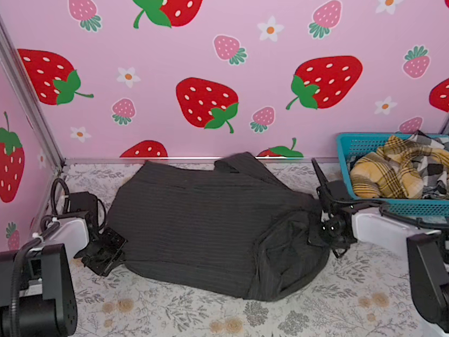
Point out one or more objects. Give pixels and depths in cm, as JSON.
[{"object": "yellow plaid shirt", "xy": [392, 171], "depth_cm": 107.1}]
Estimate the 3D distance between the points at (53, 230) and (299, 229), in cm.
59.7
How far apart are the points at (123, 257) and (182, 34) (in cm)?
55.4
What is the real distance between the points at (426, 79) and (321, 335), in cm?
73.0
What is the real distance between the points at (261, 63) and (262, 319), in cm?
64.1
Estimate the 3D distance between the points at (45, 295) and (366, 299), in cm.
72.8
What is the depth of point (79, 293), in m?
0.956
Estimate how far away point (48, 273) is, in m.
0.524
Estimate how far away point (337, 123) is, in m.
1.167
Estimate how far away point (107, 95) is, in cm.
109.9
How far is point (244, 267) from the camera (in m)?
0.942
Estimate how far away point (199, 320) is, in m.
0.908
